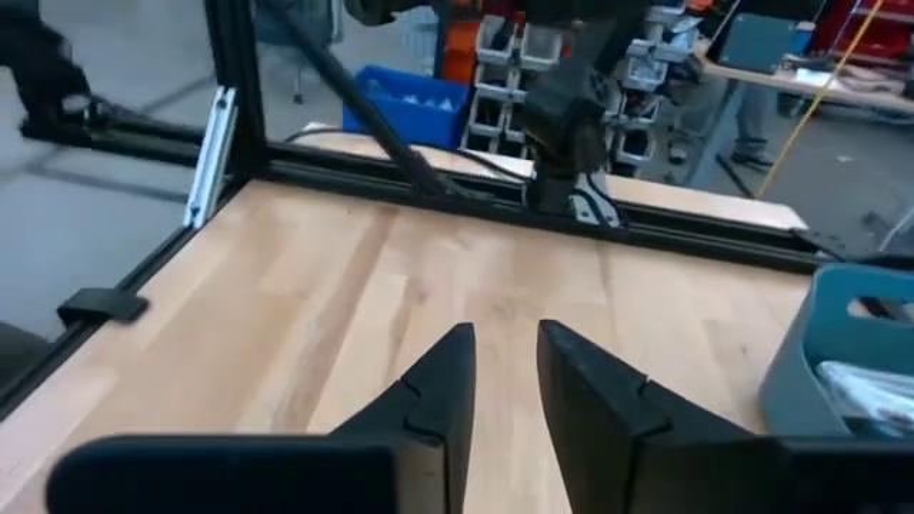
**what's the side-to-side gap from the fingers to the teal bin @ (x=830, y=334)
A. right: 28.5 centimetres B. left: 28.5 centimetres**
A

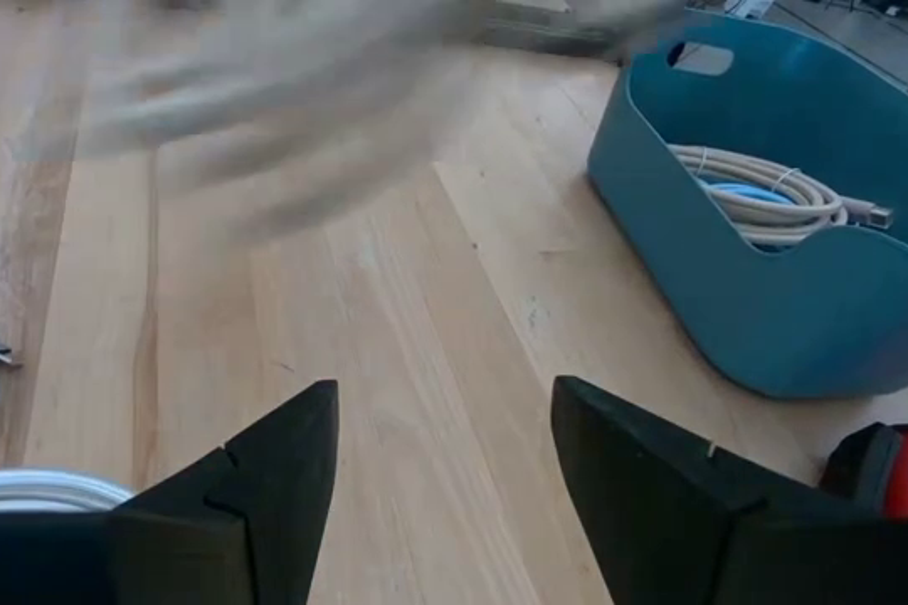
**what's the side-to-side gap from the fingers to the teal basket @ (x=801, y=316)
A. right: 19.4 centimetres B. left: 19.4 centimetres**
A

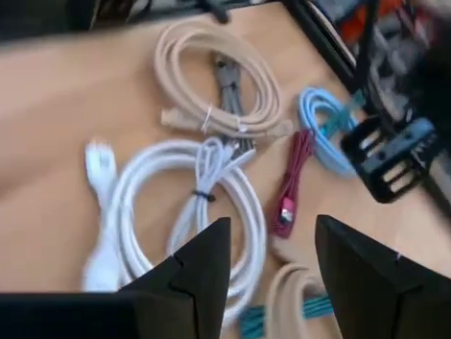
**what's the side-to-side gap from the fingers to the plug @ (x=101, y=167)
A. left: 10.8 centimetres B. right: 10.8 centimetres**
A

